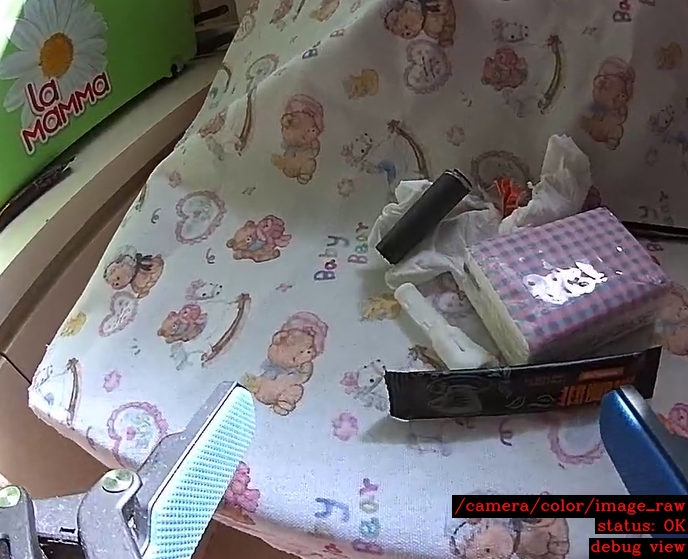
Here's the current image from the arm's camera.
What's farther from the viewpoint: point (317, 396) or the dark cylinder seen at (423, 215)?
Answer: the dark cylinder seen at (423, 215)
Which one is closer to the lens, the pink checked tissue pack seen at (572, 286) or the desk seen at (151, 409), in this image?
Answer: the pink checked tissue pack
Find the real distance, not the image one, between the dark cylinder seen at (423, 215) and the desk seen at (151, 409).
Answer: 14.4 cm
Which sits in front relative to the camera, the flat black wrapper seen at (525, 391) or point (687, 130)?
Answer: the flat black wrapper seen at (525, 391)
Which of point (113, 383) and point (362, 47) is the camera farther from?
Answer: point (362, 47)
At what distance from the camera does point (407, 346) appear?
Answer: 17.5 cm
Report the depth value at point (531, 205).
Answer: 18.1 cm
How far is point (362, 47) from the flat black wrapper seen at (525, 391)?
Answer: 18.1 cm
